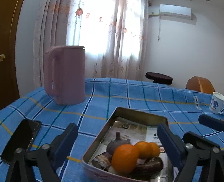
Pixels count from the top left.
checking depth order, the stool at 158,77 or the pink jug at 65,74 nearer the camera?
Answer: The pink jug is nearer.
Next: the surface at 175,99 or the surface at 182,172, which is closer to the camera?
Answer: It's the surface at 182,172.
Range to the surface at 54,15?
Answer: Roughly 659 mm.
